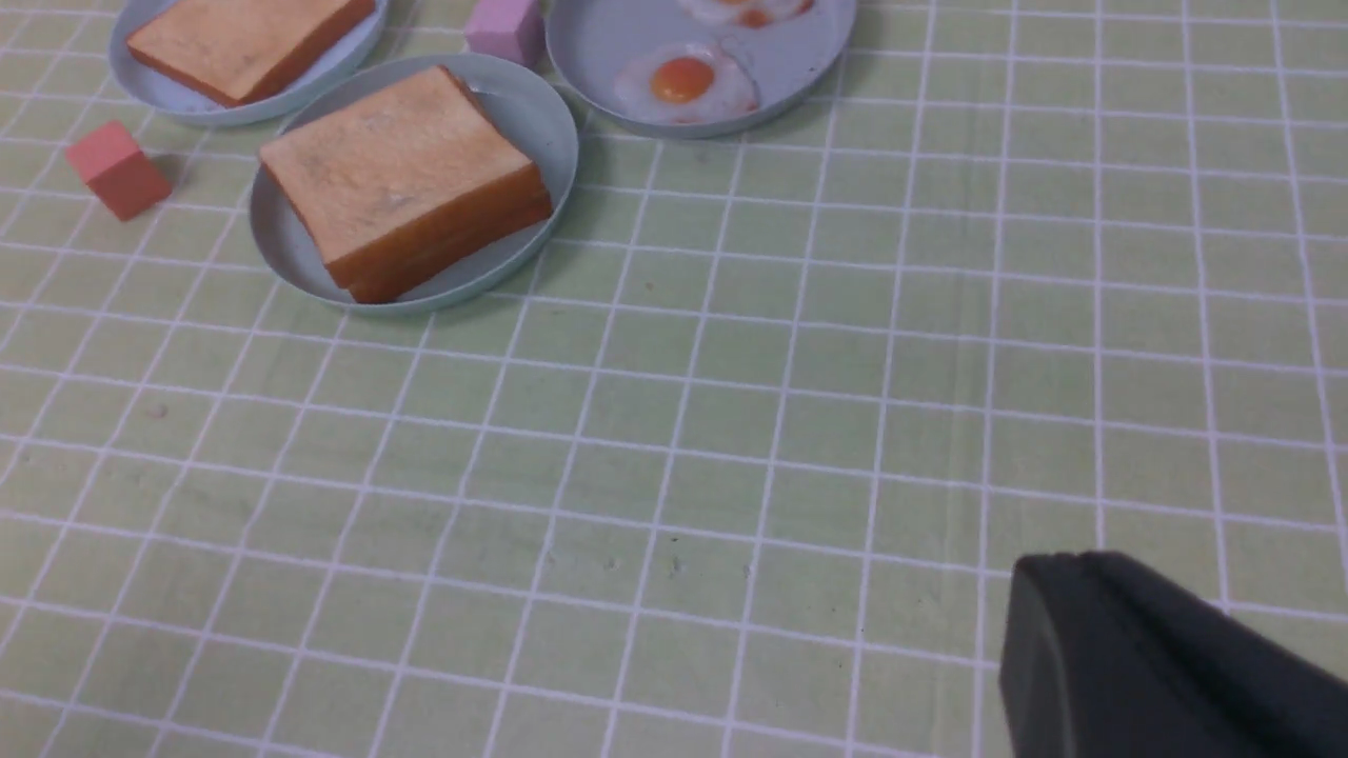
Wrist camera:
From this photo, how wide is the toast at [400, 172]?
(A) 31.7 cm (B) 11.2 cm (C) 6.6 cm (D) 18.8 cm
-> (B) 11.2 cm
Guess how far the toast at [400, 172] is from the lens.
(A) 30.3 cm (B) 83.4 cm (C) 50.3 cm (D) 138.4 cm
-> (C) 50.3 cm
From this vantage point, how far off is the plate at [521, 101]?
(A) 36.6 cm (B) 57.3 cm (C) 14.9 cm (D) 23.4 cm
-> (B) 57.3 cm
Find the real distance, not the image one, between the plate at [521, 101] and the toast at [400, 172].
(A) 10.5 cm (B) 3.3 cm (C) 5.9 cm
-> (A) 10.5 cm
